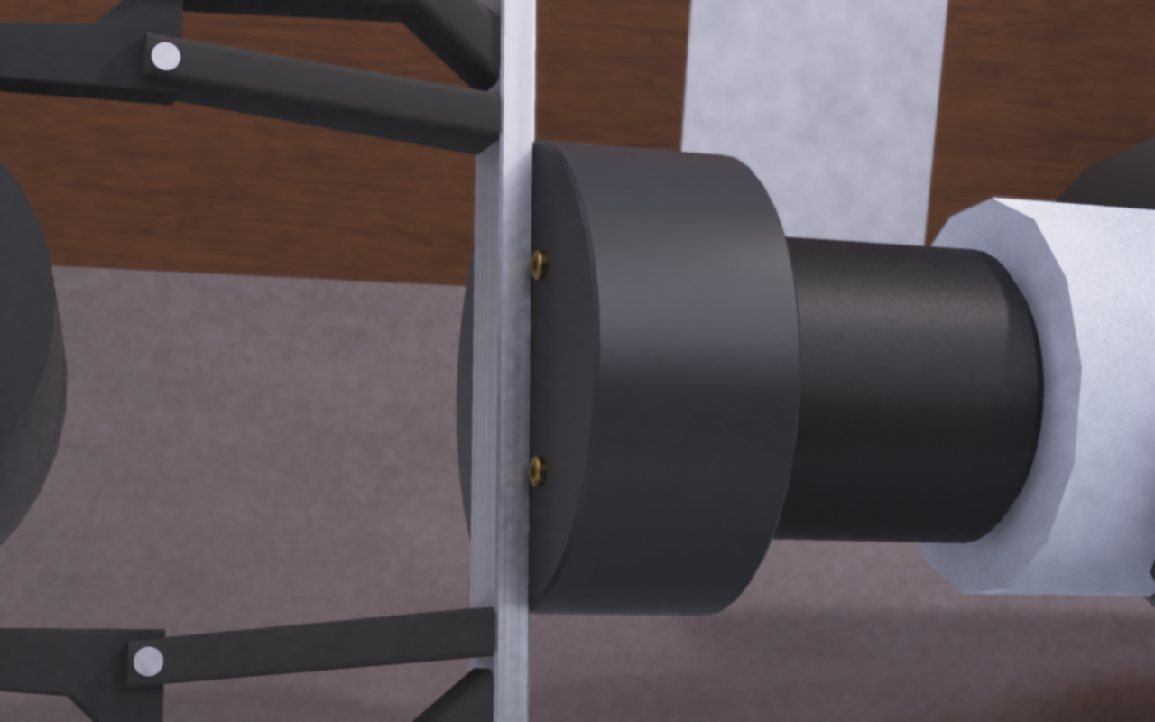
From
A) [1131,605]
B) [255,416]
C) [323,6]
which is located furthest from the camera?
[255,416]

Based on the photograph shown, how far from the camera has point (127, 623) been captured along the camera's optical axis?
474 millimetres

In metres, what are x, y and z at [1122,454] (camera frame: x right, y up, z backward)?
(0.091, -0.016, -0.385)

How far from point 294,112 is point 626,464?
83 mm

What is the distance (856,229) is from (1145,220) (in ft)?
10.340

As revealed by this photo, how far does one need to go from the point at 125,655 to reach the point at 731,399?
0.102 m

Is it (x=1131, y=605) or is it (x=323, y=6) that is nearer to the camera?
(x=323, y=6)

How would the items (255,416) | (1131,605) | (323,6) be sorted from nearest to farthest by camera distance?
(323,6)
(1131,605)
(255,416)

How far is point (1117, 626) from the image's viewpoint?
50.2cm

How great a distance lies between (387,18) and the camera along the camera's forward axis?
1.279 feet

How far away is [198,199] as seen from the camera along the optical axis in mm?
4209

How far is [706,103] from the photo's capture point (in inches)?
137.22

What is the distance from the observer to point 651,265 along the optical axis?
0.357 meters

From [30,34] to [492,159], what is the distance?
0.078 meters

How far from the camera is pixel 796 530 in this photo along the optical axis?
1.285 ft

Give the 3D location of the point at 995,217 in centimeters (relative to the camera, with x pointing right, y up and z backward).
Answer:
(7.5, 2.6, -41.1)

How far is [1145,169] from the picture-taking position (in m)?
0.455

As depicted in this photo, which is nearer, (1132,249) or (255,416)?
(1132,249)

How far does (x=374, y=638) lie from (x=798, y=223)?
126.10 inches

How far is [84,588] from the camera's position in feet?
1.610

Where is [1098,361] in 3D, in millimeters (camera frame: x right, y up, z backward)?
(87, 0, -382)

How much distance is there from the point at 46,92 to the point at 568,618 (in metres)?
0.176
